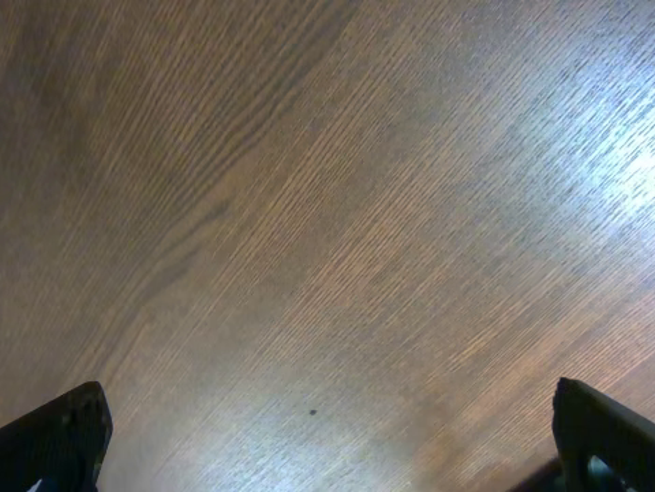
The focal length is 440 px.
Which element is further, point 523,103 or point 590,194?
point 590,194

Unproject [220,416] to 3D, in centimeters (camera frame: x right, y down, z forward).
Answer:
(-8.0, 12.7, 32.9)

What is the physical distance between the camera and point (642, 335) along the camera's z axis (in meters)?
0.29

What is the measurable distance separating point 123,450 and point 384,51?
0.34m

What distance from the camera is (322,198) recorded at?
256 mm

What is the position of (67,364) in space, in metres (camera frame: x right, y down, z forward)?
(-0.185, 0.084, 0.311)

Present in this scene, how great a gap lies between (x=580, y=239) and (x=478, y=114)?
10.2cm

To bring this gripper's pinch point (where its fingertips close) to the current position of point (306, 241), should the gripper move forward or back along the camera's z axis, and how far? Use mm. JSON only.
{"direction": "forward", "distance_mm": 173}

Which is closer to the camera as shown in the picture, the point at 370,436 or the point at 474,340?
the point at 474,340

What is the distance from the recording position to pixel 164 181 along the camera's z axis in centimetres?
25.3

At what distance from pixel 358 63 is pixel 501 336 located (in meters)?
0.20

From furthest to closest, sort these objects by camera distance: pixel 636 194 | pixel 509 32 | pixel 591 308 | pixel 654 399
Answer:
pixel 654 399
pixel 591 308
pixel 636 194
pixel 509 32

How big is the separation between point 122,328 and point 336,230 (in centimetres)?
16.2

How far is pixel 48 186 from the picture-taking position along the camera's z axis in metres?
0.26

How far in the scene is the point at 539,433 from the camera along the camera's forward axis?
0.33 meters

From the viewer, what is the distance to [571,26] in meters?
0.22

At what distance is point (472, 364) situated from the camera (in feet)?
1.00

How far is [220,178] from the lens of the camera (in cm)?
25.2

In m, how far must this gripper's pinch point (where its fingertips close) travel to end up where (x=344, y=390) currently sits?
0.23

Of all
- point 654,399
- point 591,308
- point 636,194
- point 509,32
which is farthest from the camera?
point 654,399

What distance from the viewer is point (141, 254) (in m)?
0.27

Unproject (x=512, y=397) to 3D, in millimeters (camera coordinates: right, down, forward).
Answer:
(132, 108, 317)

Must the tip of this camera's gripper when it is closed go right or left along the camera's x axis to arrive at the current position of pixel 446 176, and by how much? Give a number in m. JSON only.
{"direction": "right", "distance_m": 0.069}

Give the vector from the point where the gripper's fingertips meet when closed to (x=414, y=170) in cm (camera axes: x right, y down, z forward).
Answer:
(5.0, -7.7, 15.4)

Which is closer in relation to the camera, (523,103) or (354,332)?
(523,103)

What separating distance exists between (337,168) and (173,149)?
92 millimetres

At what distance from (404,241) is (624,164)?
0.418 ft
